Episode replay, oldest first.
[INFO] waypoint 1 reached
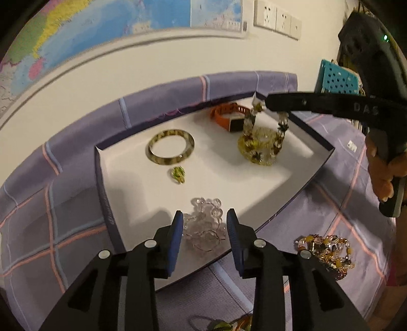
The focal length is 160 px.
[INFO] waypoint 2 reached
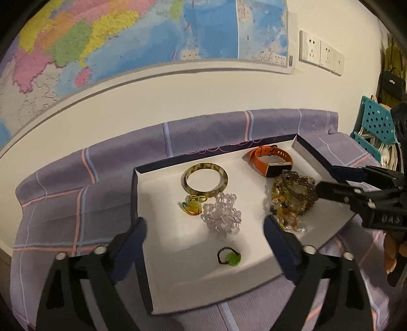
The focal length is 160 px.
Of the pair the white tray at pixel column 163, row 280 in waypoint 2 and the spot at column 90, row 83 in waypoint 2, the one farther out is the spot at column 90, row 83 in waypoint 2.
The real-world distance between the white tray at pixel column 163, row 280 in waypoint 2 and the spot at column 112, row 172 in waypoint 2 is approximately 22.3 centimeters.
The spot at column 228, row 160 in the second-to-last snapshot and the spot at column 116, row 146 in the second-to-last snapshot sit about 15.3 centimeters from each other.
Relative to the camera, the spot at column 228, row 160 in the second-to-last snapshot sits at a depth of 19.2 centimeters.
